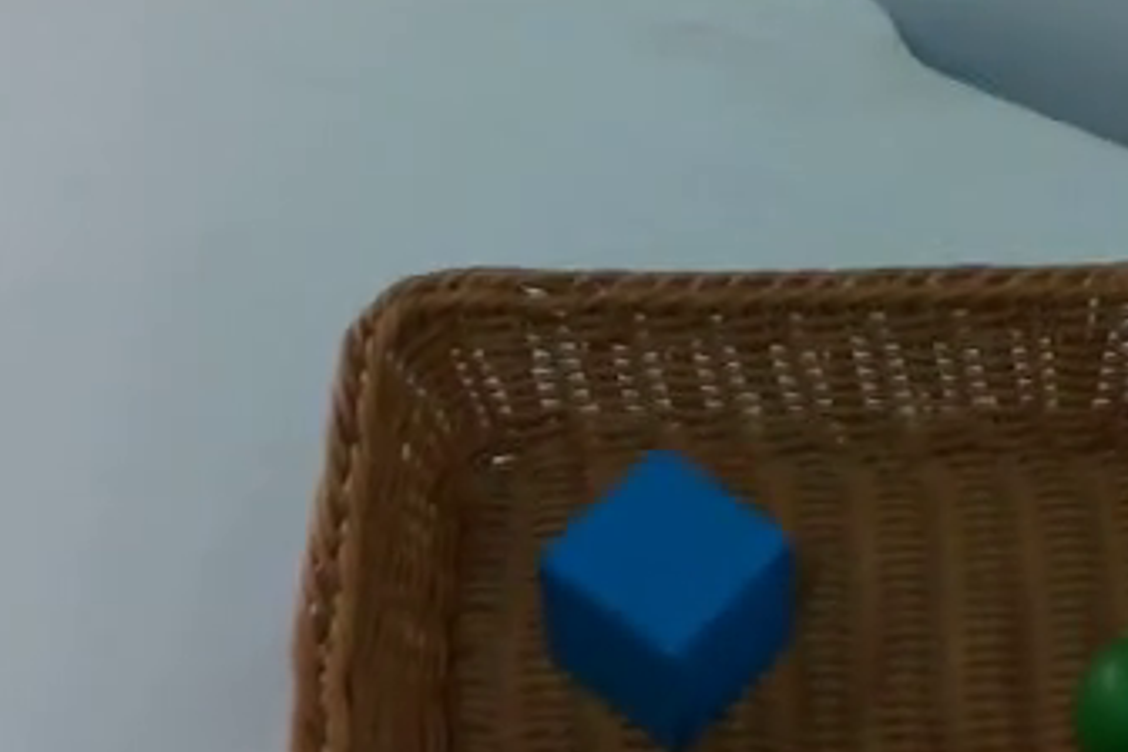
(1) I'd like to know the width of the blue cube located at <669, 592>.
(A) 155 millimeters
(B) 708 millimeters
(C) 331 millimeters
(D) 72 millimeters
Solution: D
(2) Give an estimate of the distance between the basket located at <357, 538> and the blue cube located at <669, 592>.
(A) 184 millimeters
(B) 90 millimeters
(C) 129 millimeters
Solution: B
